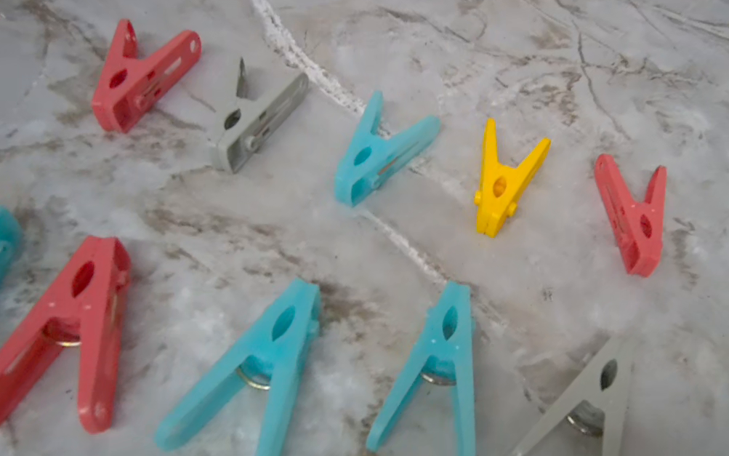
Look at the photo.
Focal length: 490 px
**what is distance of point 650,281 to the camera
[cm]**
17.3cm.

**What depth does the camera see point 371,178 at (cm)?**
19.3cm.

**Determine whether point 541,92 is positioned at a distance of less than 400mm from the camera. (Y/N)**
Y.

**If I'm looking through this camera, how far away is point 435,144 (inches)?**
8.5in.

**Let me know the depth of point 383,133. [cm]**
22.0cm.

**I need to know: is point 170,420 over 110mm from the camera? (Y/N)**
Y.

